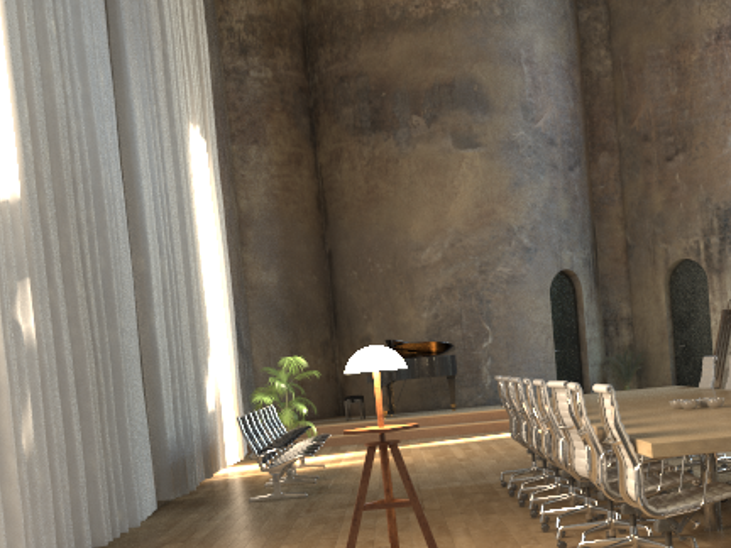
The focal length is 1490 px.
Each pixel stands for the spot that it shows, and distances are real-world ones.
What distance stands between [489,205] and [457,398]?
3393 mm

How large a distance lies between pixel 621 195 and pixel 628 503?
2130 cm

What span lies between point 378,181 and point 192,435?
37.2 feet

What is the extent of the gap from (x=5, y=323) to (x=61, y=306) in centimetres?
144

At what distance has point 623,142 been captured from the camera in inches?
1100

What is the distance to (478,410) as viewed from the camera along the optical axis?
80.0 feet

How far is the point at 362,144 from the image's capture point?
26829mm

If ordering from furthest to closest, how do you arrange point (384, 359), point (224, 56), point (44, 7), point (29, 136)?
point (224, 56) → point (44, 7) → point (29, 136) → point (384, 359)

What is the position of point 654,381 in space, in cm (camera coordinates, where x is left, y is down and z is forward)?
(-533, 197, 2729)

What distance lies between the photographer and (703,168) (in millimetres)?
26478

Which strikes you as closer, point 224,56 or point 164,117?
point 164,117

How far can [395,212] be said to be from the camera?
26443 millimetres

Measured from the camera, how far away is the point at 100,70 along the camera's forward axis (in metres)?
13.2

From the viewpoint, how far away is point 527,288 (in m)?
26.2

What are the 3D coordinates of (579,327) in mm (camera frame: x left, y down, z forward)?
(-3906, 971, 27109)

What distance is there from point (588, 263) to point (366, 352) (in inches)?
862

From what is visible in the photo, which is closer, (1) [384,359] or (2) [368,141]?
(1) [384,359]

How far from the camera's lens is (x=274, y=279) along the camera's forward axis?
87.5 ft

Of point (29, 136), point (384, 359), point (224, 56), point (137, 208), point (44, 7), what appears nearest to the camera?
point (384, 359)

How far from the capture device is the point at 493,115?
86.3ft

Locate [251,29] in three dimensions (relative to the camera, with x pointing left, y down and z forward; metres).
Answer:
(1.97, -4.21, 26.95)

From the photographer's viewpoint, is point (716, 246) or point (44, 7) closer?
point (44, 7)

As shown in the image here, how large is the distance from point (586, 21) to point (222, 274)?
35.1 feet
